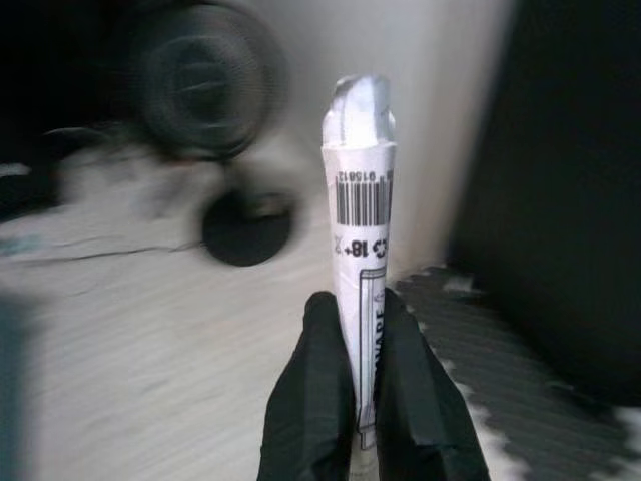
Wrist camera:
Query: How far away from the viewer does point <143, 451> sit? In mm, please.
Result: Point <143, 451> lies at roughly 834 mm from the camera.
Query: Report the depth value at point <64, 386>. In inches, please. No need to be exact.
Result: The camera sees point <64, 386> at a depth of 36 in.
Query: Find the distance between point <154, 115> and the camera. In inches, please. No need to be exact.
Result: From the lens, point <154, 115> is about 35 in away.
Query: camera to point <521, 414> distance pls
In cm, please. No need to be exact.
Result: Point <521, 414> is at a depth of 84 cm.
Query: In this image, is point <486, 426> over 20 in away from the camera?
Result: Yes.
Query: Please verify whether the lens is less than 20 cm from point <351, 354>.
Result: Yes.
